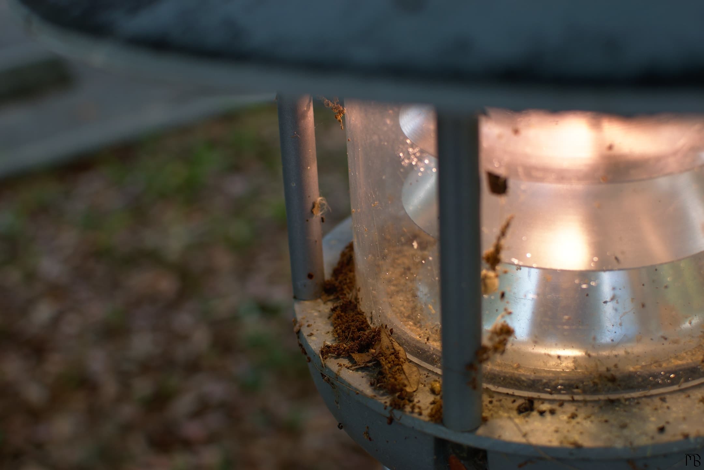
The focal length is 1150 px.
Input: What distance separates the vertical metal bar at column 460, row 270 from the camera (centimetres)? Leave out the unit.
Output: 41.7
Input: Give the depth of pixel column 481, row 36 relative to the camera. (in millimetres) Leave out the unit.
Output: 339
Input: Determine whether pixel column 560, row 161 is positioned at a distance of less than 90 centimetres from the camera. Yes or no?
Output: yes
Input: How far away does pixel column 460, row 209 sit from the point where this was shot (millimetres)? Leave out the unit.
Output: 407
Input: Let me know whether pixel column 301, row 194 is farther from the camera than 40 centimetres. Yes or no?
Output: yes
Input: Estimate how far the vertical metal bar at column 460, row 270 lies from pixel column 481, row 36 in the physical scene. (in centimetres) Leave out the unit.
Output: 10.5
